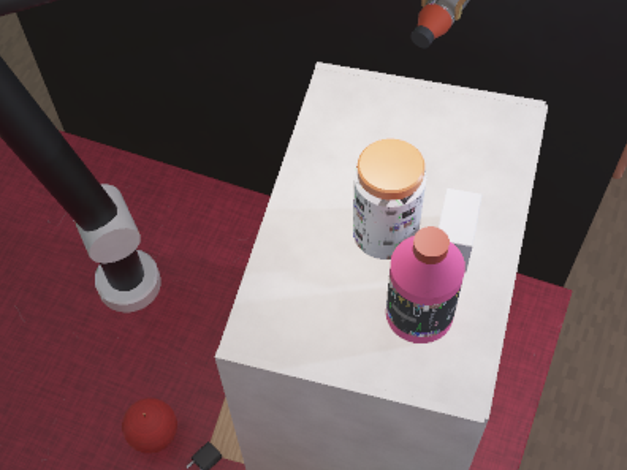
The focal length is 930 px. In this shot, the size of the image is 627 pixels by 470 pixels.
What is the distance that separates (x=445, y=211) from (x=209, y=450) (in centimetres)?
62.8

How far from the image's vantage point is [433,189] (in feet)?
3.221

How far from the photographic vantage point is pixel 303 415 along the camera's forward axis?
95.5cm

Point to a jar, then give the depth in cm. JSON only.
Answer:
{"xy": [387, 197], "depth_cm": 84.3}

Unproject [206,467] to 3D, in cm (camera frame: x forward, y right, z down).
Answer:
(134.2, -15.6, 34.0)

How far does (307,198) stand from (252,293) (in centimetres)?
12.5

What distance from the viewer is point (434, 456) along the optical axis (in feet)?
3.128

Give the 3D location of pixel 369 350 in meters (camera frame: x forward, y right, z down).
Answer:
(0.886, 0.053, 0.110)

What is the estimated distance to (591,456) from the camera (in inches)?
84.99

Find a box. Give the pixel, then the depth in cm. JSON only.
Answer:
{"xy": [461, 219], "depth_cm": 90.1}

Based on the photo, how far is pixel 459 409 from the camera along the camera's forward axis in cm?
85.3

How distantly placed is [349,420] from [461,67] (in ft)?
2.679

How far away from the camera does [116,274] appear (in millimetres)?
1433

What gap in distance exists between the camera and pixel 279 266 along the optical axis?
0.937 metres

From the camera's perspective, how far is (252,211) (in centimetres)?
159.6
